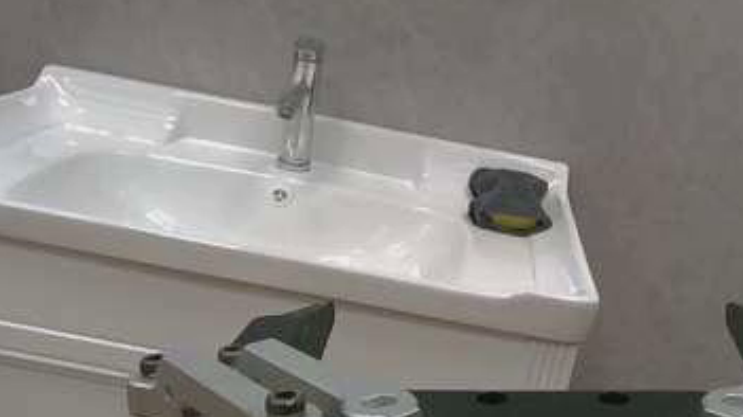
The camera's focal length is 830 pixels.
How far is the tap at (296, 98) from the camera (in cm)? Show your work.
True size ≈ 18.9 cm
Opposite edges: (288, 170), (304, 37)
Apparent size = √((304 - 288)² + (170 - 37)²) = 134 px
Distance = focal length · true size / apparent size = 830 · 18.9 / 134 = 117.1 cm
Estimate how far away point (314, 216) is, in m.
1.12
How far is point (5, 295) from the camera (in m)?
0.80
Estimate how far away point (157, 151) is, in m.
1.13
